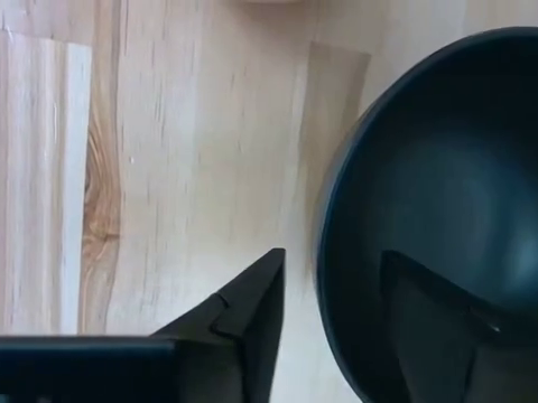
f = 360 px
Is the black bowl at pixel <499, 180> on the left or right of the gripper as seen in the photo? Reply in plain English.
Pretty sure it's right.
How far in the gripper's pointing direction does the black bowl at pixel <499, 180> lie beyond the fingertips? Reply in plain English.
About 82 mm.
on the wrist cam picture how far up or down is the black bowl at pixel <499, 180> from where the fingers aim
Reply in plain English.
4 mm up.
